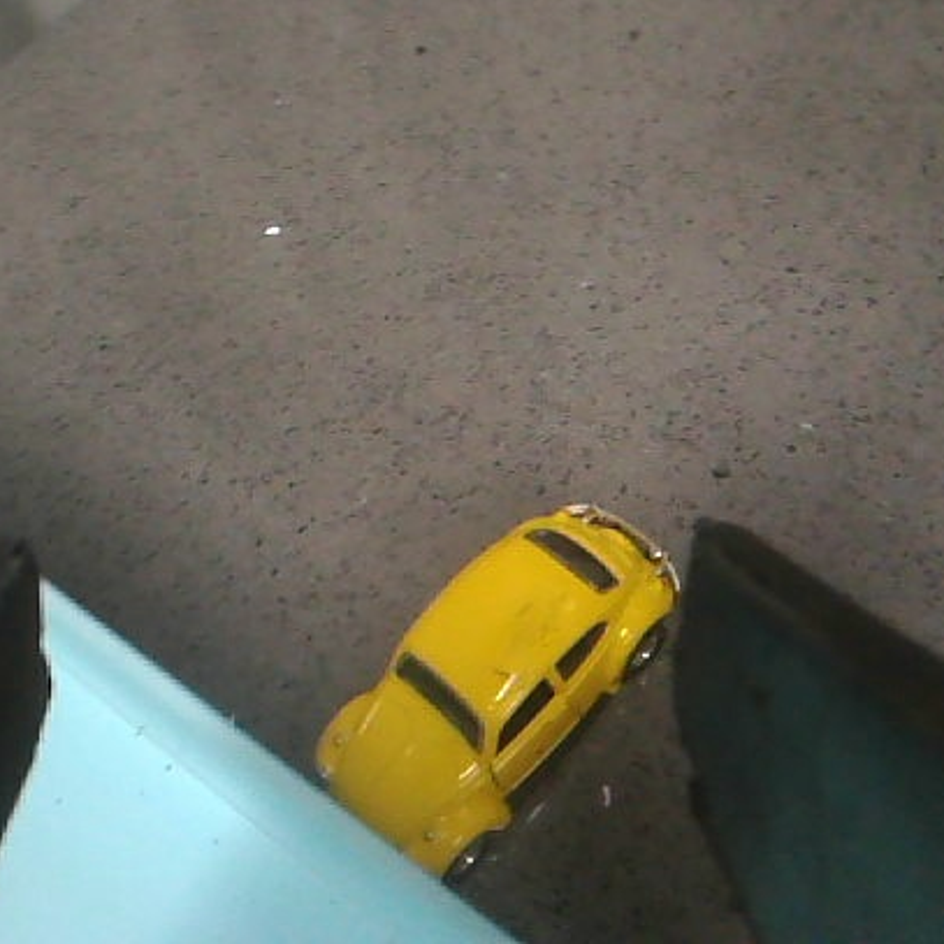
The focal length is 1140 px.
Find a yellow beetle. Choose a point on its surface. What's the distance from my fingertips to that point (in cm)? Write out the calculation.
Where the fingertips would meet: pixel (345, 666), depth ≈ 11.6 cm
Yellow beetle: pixel (536, 632), depth ≈ 28.1 cm
Forward = object depth − fingertip depth = 28.1 − 11.6 = 16.5 cm
Right of the fingertips ≈ 4.6 cm
Down from the fingertips ≈ 3.8 cm
Distance = √(forward² + right² + down²) = √(16.5² + 4.6² + 3.8²) = 17.5 cm
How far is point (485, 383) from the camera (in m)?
0.378
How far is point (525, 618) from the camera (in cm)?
28.4
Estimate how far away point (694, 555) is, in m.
0.108
